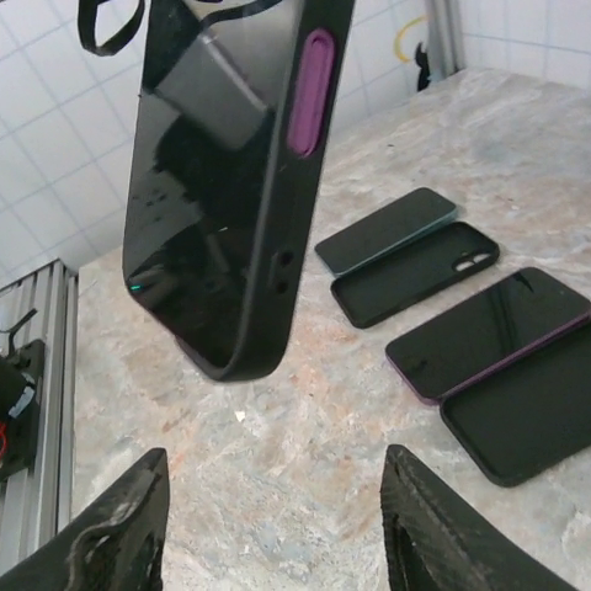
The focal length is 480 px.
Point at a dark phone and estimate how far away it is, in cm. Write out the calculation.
Position in the image: (510, 319)
Edges: (404, 378), (566, 287)
Span in pixels = sqrt((566 - 404)**2 + (378 - 287)**2) = 186 px
Physical span ~ 14.6 cm
Depth = focal length * physical span / span in pixels = 480 * 14.6 / 186 = 37.7 cm
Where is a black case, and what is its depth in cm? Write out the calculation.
Position in the image: (562, 399)
Edges: (535, 351), (587, 446)
Span in pixels = sqrt((587 - 535)**2 + (446 - 351)**2) = 108 px
Physical span ~ 7.4 cm
Depth = focal length * physical span / span in pixels = 480 * 7.4 / 108 = 32.9 cm
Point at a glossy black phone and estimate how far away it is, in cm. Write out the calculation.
Position in the image: (419, 212)
Edges: (324, 260), (446, 199)
Span in pixels = sqrt((446 - 324)**2 + (260 - 199)**2) = 136 px
Physical span ~ 14.4 cm
Depth = focal length * physical span / span in pixels = 480 * 14.4 / 136 = 50.8 cm
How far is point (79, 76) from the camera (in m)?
0.664
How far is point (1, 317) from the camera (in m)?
0.717
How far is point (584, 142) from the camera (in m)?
0.514
